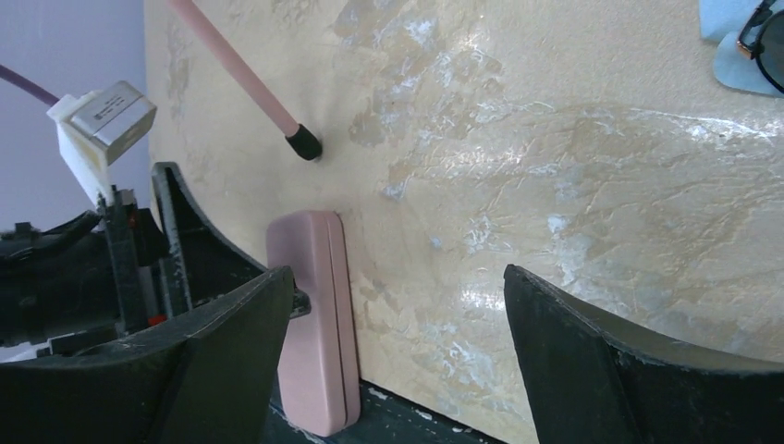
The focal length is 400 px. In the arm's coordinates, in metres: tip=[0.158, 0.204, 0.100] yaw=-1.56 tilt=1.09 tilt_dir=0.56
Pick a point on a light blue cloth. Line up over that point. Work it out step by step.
Light blue cloth: pixel (725, 18)
Going straight down, the gripper lands at: (517, 281)
Gap right in the picture ≈ 0.090 m
Gap up in the picture ≈ 0.103 m
Picture right, in the arm's axes = (cos(yaw), sin(yaw)) = (cos(-1.56), sin(-1.56)) = (0.011, -1.000)
Picture up, in the arm's axes = (-sin(yaw), cos(yaw)) = (1.000, 0.011)
Move = gap right × picture right + gap up × picture up = 0.090 × (0.011, -1.000) + 0.103 × (1.000, 0.011) = (0.104, -0.089) m
New position = tip + move = (0.158, 0.204) + (0.104, -0.089) = (0.262, 0.115) m
Distance to move = √(0.104² + (-0.089)²) = 0.137 m
Lined up already (within 0.02 m)? 0.137 ≥ 0.02, so no
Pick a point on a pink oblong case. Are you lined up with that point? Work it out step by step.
Pink oblong case: pixel (306, 242)
Going straight down, the gripper lands at: (517, 281)
Gap right in the picture ≈ -0.148 m
Gap up in the picture ≈ 0.021 m
Picture right, in the arm's axes = (cos(yaw), sin(yaw)) = (cos(-1.56), sin(-1.56)) = (0.011, -1.000)
Picture up, in the arm's axes = (-sin(yaw), cos(yaw)) = (1.000, 0.011)
Move = gap right × picture right + gap up × picture up = -0.148 × (0.011, -1.000) + 0.021 × (1.000, 0.011) = (0.019, 0.148) m
New position = tip + move = (0.158, 0.204) + (0.019, 0.148) = (0.177, 0.352) m
Distance to move = √(0.019² + 0.148²) = 0.149 m
Lined up (within 0.02 m)? 0.149 ≥ 0.02, so no
